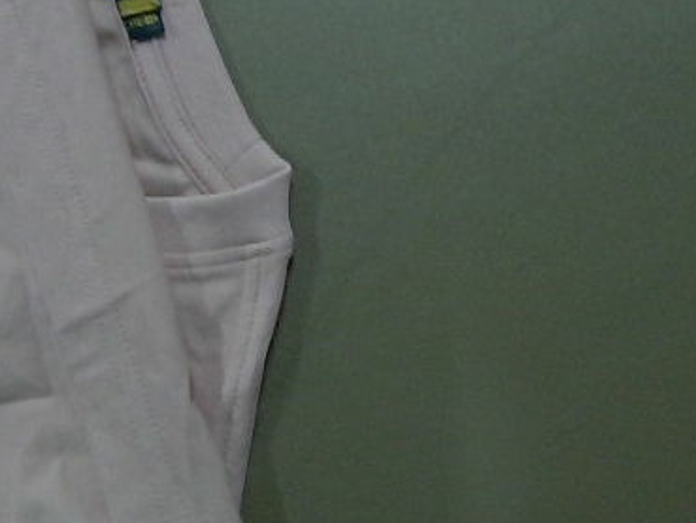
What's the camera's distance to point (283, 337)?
25.1 cm

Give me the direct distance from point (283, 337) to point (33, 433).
7.7 cm

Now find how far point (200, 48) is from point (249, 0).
2.0 cm

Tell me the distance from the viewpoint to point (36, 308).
25.0 cm

